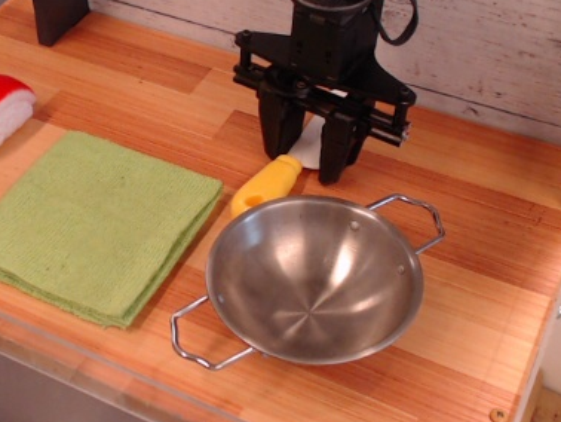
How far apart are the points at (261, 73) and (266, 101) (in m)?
0.018
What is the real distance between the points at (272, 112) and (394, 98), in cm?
6.9
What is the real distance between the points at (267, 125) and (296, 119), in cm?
2.6
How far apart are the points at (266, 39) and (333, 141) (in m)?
0.065
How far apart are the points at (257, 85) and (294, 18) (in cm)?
4.9
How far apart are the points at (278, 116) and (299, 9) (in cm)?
6.7
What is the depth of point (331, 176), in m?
0.485
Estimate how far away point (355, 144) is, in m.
0.466
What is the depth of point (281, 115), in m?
0.486
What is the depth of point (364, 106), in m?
0.455
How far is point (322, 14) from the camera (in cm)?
42.0
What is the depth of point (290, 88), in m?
0.477
